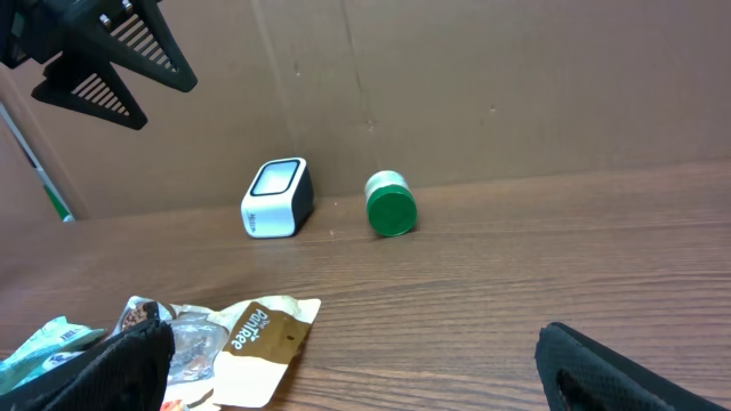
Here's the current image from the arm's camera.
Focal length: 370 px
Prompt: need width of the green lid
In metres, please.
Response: 0.06 meters

